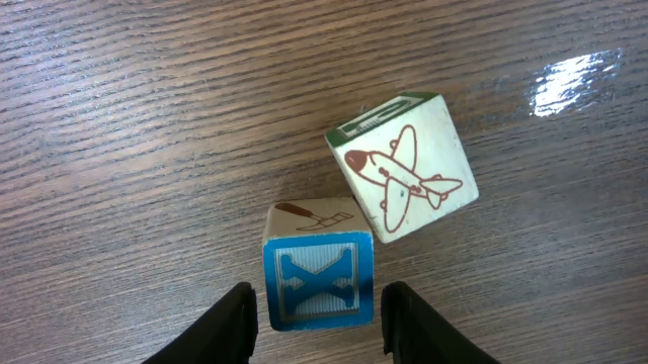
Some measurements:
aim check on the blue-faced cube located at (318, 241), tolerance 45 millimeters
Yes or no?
Yes.
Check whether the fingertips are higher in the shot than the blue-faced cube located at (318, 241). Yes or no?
No.
